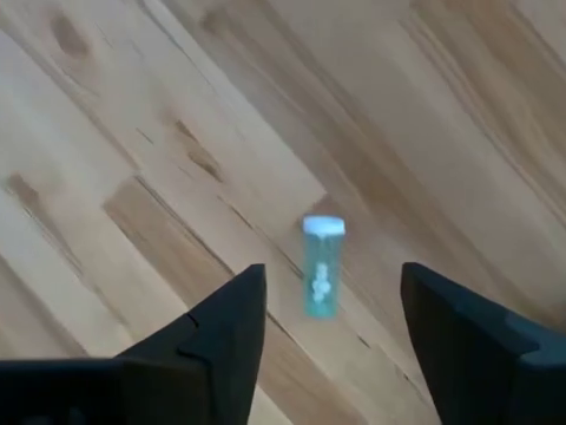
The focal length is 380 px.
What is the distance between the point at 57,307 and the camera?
12.02 inches

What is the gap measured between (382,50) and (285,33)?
2.57 inches

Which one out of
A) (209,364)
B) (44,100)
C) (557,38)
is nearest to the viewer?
(209,364)

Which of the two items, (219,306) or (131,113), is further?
(131,113)

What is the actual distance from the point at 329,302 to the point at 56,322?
21.5 centimetres

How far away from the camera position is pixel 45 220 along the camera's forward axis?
0.298 meters

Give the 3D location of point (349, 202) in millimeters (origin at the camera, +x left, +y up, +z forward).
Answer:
(-47, 7, 263)

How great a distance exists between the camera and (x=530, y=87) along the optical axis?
0.238m

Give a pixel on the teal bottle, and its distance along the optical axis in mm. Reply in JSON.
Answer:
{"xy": [321, 266], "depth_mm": 268}

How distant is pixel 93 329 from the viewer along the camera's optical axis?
303 millimetres

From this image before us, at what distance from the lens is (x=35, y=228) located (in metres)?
0.300

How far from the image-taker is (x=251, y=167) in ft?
0.886

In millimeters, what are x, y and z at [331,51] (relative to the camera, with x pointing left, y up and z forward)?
(-33, 107, 253)

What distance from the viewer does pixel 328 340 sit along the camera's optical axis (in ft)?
0.910

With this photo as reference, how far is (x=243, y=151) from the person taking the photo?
0.885 ft

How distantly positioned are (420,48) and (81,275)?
0.293m

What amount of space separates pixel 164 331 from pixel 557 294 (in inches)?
11.01
